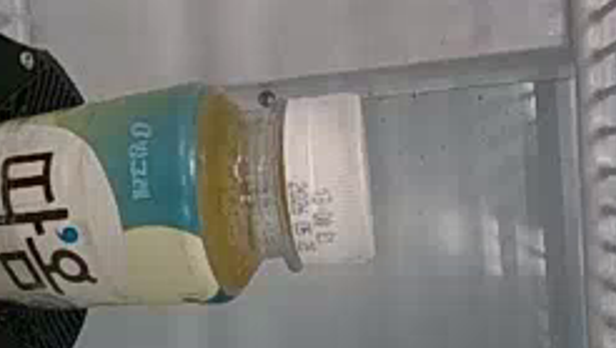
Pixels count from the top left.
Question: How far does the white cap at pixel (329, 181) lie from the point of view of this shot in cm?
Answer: 11.2

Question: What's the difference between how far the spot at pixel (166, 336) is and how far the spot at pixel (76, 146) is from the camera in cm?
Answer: 18.1

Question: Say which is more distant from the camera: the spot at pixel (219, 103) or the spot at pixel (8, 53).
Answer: spot at pixel (8, 53)

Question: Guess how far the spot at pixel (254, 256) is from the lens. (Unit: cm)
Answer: 12.2

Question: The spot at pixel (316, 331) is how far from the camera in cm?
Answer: 28.5

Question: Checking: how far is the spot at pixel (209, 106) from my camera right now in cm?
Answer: 11.5

